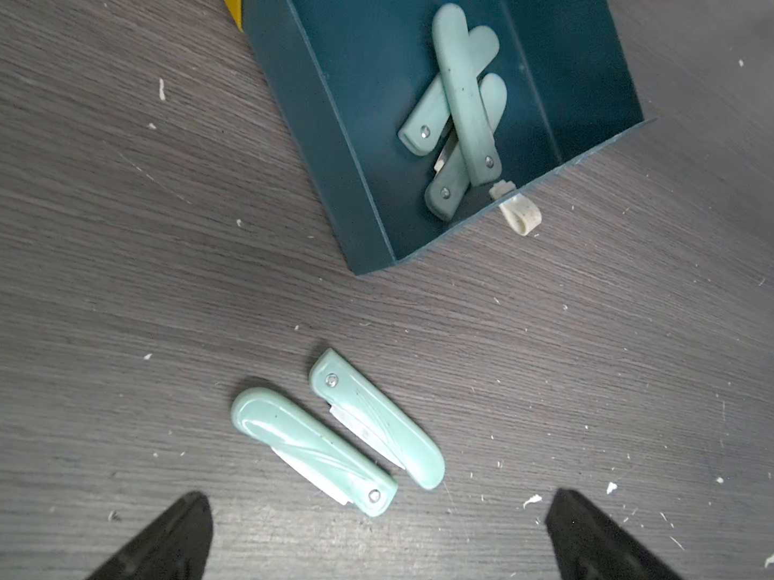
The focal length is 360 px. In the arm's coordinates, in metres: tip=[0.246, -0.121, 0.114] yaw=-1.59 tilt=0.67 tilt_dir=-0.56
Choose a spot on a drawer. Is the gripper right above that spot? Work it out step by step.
Drawer: at (311, 139)
Going straight down, the gripper lands at: (303, 436)
Offset right in the image: about -0.004 m
Offset up in the image: about 0.133 m
Image right, in the arm's axes = (cos(yaw), sin(yaw)) = (cos(-1.59), sin(-1.59)) = (-0.019, -1.000)
Image up, in the arm's axes = (-sin(yaw), cos(yaw)) = (1.000, -0.019)
Move = offset right * image right + offset up * image up = -0.004 * (-0.019, -1.000) + 0.133 * (1.000, -0.019) = (0.133, 0.001) m
New position = tip + move = (0.246, -0.121) + (0.133, 0.001) = (0.379, -0.120) m
Length of the move = sqrt(0.133^2 + 0.001^2) = 0.133 m
Lined up (within 0.02 m)? 0.133 >= 0.02, so no
